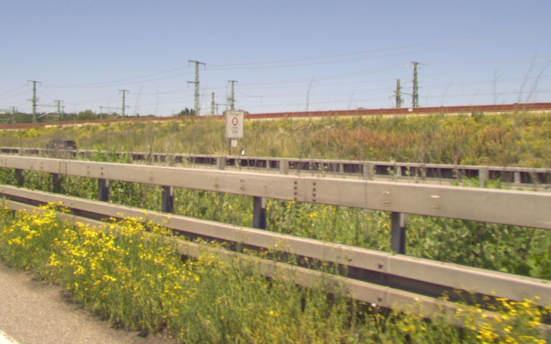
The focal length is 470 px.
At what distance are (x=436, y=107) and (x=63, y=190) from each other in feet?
100

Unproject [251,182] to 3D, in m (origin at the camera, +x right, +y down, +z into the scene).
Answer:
(-0.35, 0.13, 6.98)

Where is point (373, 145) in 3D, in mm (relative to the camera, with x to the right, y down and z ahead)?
(6211, -1633, 29871)

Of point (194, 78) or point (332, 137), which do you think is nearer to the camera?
point (332, 137)

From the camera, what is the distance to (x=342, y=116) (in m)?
38.6

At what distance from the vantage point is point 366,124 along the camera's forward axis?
3580cm

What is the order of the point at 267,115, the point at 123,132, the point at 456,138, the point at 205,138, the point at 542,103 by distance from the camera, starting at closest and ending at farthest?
the point at 456,138
the point at 542,103
the point at 205,138
the point at 267,115
the point at 123,132

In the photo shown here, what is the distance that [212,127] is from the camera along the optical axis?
47.7 m

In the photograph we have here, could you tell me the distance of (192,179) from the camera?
8308mm

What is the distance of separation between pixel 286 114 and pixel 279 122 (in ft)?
6.70

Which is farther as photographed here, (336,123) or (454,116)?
(336,123)

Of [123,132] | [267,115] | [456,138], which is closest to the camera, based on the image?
[456,138]

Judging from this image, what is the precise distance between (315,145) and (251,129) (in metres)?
11.5

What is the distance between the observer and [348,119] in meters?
38.6

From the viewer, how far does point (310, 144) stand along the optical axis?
108 feet

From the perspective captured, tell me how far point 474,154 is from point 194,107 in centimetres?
5285

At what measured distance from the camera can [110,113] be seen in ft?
19.0

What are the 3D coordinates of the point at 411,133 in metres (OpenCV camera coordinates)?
(9.35, -2.62, 32.42)

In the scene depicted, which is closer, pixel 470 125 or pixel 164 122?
pixel 470 125

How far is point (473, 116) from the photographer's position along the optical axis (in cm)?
3137

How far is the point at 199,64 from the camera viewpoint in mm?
71411

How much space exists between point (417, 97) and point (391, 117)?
45.2 m

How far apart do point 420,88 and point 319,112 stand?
42848 mm
